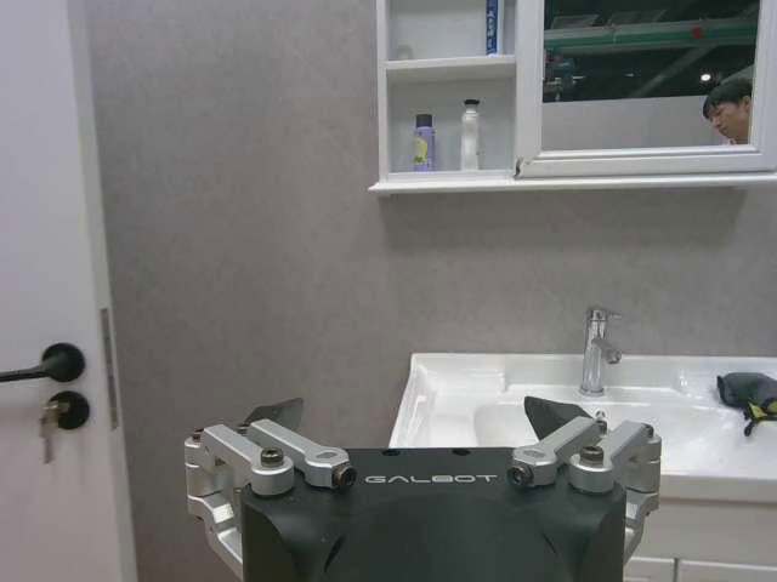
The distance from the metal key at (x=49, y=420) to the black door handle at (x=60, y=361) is 69 mm.
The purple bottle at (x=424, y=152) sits 936 mm from the camera.
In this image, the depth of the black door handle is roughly 560 mm.
